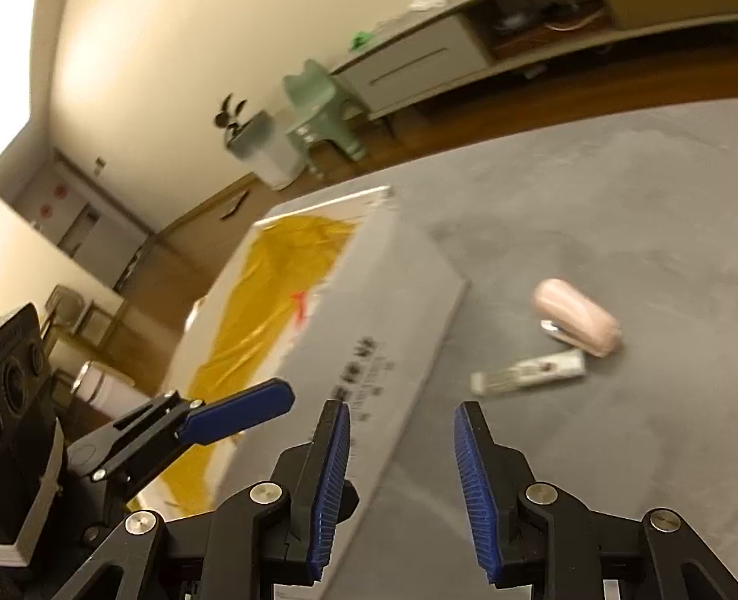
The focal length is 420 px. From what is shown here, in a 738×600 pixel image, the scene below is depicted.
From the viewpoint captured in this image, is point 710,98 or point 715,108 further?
point 710,98

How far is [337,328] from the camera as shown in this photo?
0.28 m

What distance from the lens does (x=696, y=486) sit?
161 millimetres

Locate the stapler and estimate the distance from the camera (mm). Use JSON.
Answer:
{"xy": [577, 317], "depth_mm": 243}

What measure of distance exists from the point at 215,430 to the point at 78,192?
21.203 feet

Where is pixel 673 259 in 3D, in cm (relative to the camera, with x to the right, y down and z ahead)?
(21.9, -3.0, 24.5)

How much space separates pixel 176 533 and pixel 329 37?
2193 millimetres

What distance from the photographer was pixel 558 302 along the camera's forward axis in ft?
0.82

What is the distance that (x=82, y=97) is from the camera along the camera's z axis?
3.02 meters

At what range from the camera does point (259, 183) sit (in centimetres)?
300.7

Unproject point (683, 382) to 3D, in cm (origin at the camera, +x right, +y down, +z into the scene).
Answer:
(19.0, 5.0, 19.9)

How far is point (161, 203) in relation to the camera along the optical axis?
4317 millimetres

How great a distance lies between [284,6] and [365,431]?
2.14 metres

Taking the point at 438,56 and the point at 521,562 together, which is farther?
the point at 438,56

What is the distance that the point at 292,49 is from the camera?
6.343 ft

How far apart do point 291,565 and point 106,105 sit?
4210mm

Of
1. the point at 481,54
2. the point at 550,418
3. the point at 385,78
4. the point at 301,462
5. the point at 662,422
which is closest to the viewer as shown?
the point at 301,462

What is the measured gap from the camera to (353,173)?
195.9 centimetres
